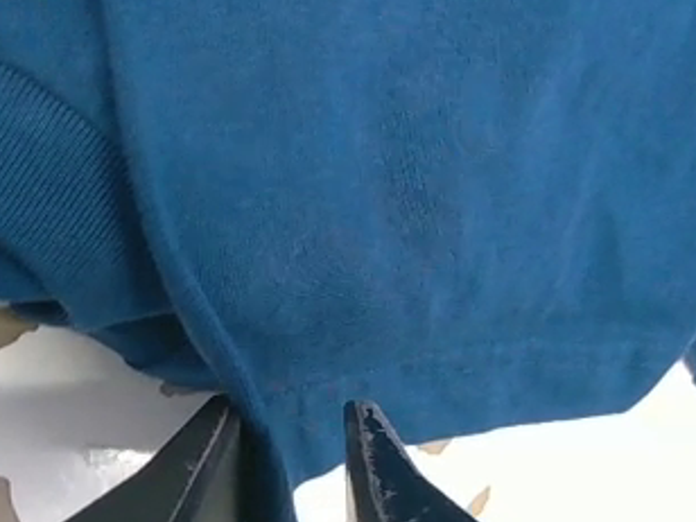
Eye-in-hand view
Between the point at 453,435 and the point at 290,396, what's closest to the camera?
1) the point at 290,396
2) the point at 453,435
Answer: 1) the point at 290,396
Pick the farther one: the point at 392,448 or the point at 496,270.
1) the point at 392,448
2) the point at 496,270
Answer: 2) the point at 496,270
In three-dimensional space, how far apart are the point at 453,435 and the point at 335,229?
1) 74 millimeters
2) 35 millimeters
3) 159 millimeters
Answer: 1) 74 millimeters
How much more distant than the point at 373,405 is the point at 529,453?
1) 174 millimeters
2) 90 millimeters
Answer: 2) 90 millimeters
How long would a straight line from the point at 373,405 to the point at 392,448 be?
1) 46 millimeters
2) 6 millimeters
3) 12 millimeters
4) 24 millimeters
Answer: 4) 24 millimeters
